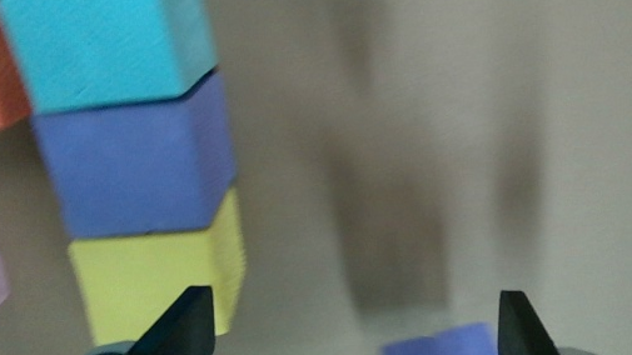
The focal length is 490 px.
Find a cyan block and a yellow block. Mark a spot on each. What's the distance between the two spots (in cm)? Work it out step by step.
Cyan block: pixel (104, 23), depth ≈ 18.2 cm
Yellow block: pixel (132, 276), depth ≈ 22.4 cm
Gap in the image plane ≈ 10.9 cm
Depth gap = 22.4 - 18.2 = 4.2 cm
Straight-line distance = sqrt(gap in the image plane^2 + depth gap^2) = sqrt(10.9^2 + 4.2^2) = 11.7 cm
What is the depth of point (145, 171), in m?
0.208
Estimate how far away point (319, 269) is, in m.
0.300
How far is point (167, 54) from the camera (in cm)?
18.9
